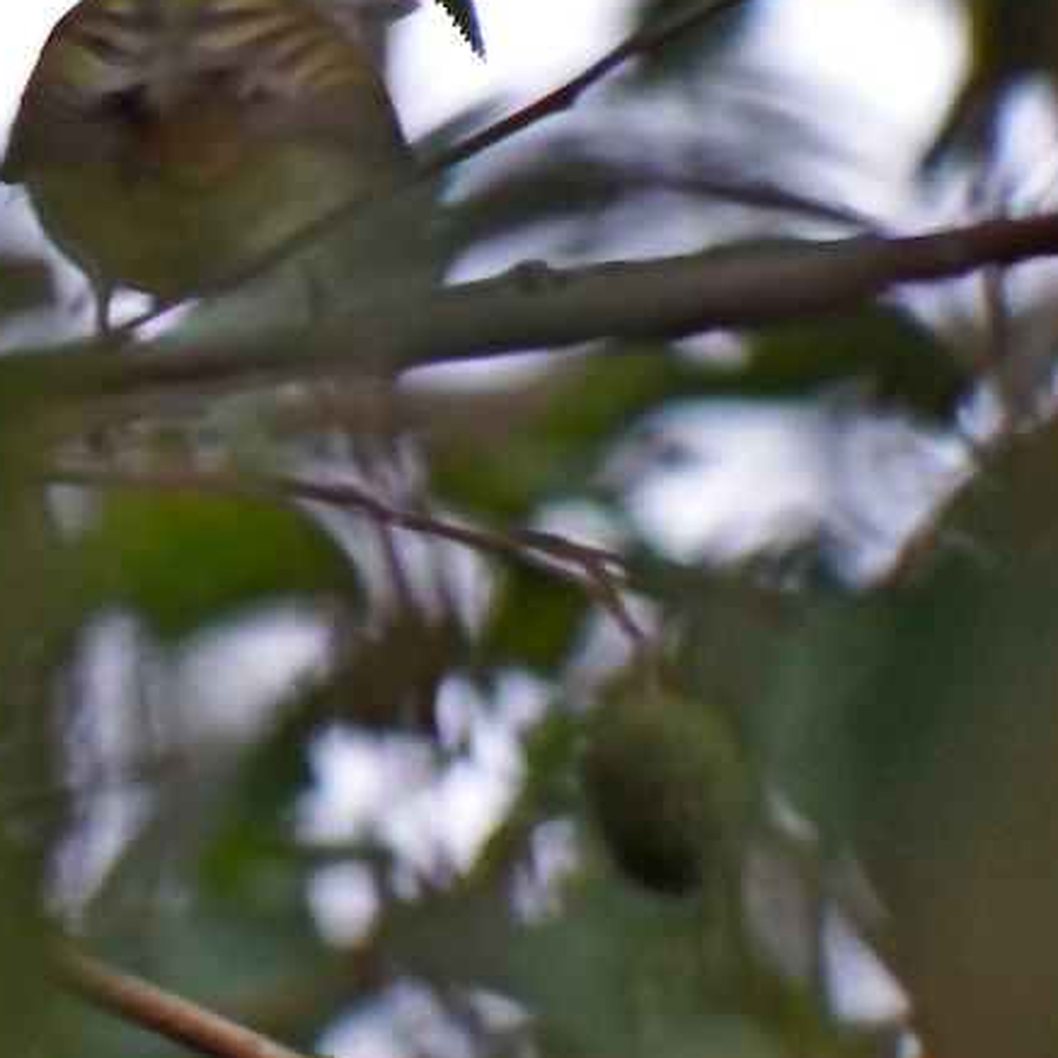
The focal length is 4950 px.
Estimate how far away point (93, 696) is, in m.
0.401
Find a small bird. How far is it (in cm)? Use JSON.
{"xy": [204, 105], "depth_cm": 65.0}
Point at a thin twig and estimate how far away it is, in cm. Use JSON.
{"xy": [657, 42], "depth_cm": 57.2}
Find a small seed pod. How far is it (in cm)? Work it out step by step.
Position in the image: (667, 788)
Opposite edges: (642, 691), (686, 892)
Apparent size = √((686 − 642)² + (892 − 691)²) = 206 px
Real size ≈ 2.4 cm
Distance = focal length × real size / apparent size = 4950 × 2.4 / 206 = 57.7 cm
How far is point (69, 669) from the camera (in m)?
0.399
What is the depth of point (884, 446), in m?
0.537
